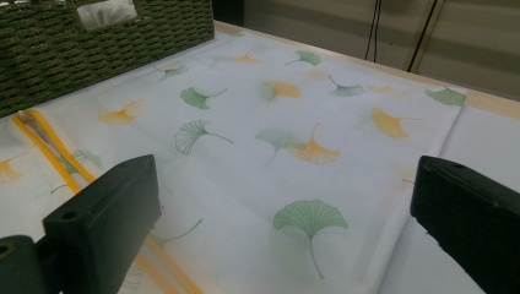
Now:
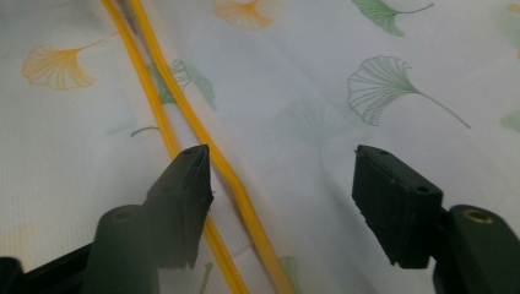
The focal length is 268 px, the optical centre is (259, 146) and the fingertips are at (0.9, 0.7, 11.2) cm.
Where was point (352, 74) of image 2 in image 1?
[176, 133]
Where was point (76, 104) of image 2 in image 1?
[12, 188]
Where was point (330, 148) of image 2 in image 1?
[165, 171]
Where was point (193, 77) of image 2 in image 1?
[87, 157]
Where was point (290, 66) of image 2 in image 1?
[145, 137]
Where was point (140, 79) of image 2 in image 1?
[53, 165]
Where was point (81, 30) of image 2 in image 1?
[8, 149]
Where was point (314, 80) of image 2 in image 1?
[157, 141]
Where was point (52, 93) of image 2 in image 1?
out of view
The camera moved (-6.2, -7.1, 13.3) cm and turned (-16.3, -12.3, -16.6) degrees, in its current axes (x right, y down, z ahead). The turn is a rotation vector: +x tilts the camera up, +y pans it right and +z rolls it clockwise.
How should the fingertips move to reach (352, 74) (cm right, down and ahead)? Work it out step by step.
In image 1: (176, 133)
Lens distortion: small
Corrected for the turn = (176, 133) rotated by (16.3, 12.3, 16.6) degrees = (251, 40)
Shift in x = 251 - 352 = -101 px
Pixels from centre = 251 - 259 = -8 px
Depth = (focal length · move right - pixels from centre · move ahead) / shift = (268 · (-6.2) - (-8) · 13.3) / (-101) = (-1661.6 - (-106.4)) / (-101) = -1555.2 / (-101) = 15.4 cm
Right of the camera = (x - centre x) · depth / focal length = (352 - 259) · 15.4 / 268 = 5.3 cm
Down from the camera = (y - centre y) · depth / focal length = (74 - 146) · 15.4 / 268 = -4.1 cm
Offset = (right, down, depth) - fingertips = (5.3, -4.1, 15.4) - (0.9, 0.7, 11.2) = (4.4, -4.8, 4.2) cm
Between the fingers? no
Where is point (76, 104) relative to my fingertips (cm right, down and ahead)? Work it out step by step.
In image 1: (12, 188)
Lens distortion: small
Corrected for the turn = (12, 188) rotated by (16.3, 12.3, 16.6) degrees = (105, 55)
Shift in y = 55 - 104 = -49 px
Pixels from centre = 55 - 146 = -91 px
Depth = (focal length · move down - pixels from centre · move ahead) / shift = (268 · (-7.1) - (-91) · 13.3) / (-49) = (-1902.8 - (-1210.3)) / (-49) = -692.5 / (-49) = 14.1 cm
Right of the camera = (x - centre x) · depth / focal length = (76 - 259) · 14.1 / 268 = -9.6 cm
Down from the camera = (y - centre y) · depth / focal length = (104 - 146) · 14.1 / 268 = -2.2 cm
Offset = (right, down, depth) - fingertips = (-9.6, -2.2, 14.1) - (0.9, 0.7, 11.2) = (-10.5, -2.9, 2.9) cm
Between the fingers? no
